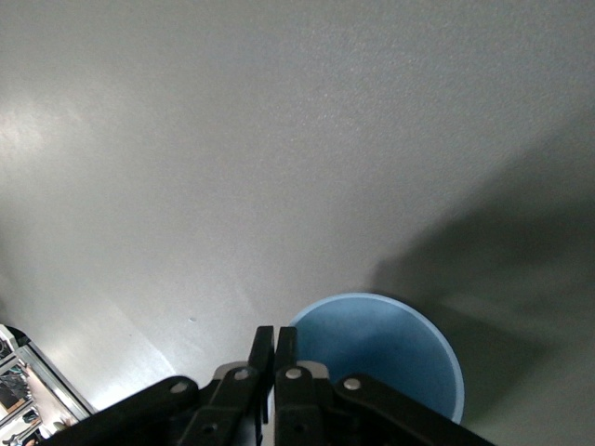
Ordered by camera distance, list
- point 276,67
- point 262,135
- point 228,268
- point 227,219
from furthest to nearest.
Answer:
point 228,268, point 227,219, point 262,135, point 276,67

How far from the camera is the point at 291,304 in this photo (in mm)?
245

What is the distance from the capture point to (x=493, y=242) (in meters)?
0.146

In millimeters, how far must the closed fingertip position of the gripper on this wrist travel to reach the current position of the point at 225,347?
187

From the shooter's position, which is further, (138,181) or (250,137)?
(138,181)

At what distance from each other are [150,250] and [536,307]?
0.292 m

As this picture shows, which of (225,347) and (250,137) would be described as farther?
(225,347)

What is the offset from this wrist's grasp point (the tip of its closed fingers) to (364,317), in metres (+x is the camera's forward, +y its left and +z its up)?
(0.015, -0.042, 0.017)

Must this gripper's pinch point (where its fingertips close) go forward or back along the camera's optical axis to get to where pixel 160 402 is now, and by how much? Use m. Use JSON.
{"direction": "back", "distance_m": 0.060}

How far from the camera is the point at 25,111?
1.080ft

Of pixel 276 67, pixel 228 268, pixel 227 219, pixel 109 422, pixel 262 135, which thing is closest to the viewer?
pixel 109 422

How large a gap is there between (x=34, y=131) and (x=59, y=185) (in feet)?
0.186

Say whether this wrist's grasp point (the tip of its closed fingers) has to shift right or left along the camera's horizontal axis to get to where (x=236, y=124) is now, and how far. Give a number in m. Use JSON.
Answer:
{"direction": "left", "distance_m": 0.024}

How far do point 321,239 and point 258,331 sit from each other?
65mm

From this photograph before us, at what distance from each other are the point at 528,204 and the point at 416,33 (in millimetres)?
74

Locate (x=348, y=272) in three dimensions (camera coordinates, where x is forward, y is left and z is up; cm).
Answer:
(20.0, -2.6, -2.5)

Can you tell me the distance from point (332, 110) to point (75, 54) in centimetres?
19.9

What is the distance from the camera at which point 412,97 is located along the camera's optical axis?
13.7 cm

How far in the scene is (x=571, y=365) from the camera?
152mm

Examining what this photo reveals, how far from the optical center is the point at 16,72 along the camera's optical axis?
30.2cm

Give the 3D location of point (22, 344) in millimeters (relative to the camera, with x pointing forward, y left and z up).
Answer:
(1006, 782, -330)

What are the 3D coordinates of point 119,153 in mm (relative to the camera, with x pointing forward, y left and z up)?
(273, 138, 56)

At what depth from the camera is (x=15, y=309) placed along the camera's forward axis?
0.939 meters

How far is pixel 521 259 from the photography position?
0.468ft

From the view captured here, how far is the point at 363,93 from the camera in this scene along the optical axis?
0.480ft

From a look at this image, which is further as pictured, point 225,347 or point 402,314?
point 225,347

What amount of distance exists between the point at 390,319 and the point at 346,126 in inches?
3.62
